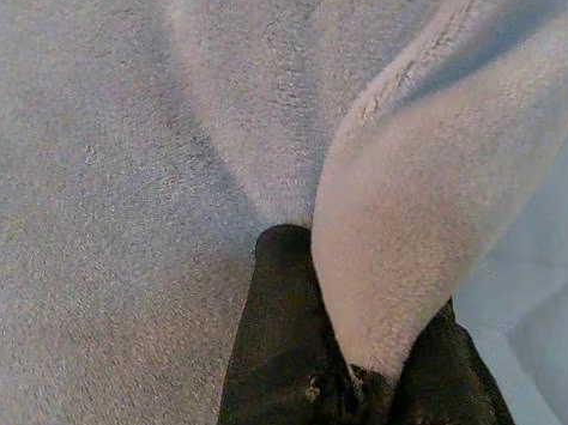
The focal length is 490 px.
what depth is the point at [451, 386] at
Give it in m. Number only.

0.057

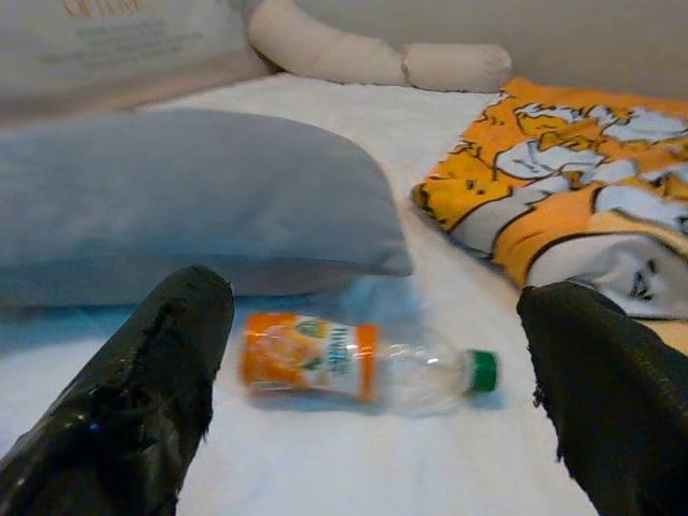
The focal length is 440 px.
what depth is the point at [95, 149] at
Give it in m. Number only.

0.332

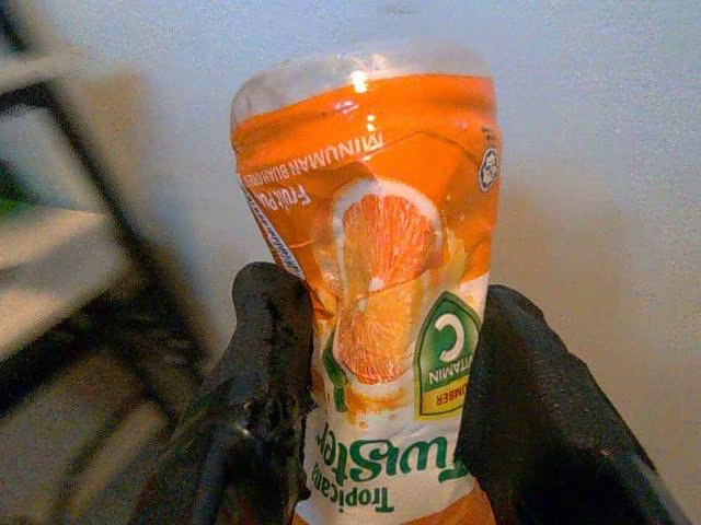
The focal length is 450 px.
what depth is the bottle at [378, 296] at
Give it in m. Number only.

0.066

